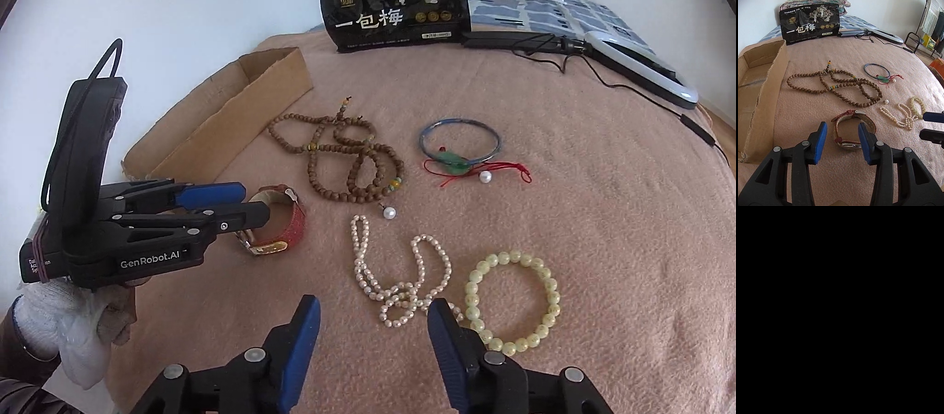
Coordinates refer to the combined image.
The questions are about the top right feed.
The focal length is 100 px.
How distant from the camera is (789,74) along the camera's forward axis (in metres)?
0.195

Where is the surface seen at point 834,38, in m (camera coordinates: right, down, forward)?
(-0.026, -0.257, 0.329)

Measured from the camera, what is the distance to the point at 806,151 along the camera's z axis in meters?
0.071

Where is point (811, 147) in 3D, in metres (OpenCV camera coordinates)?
(-0.026, 0.038, 0.076)

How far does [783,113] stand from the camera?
0.144m

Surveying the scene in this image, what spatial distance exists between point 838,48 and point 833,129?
25.2cm

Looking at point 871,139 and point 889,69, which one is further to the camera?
point 889,69

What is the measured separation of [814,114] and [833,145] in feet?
0.183

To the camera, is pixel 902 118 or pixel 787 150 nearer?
pixel 787 150

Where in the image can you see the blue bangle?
(876, 71)

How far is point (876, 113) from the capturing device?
0.529 feet

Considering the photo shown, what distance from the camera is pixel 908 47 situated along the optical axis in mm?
1344

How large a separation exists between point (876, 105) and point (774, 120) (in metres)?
0.182

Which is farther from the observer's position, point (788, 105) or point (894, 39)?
point (894, 39)

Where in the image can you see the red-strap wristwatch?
(849, 126)

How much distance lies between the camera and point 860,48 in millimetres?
296

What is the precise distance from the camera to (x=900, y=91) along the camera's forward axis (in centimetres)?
19.9

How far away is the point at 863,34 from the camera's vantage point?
0.376 m

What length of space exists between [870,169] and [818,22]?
0.451 metres
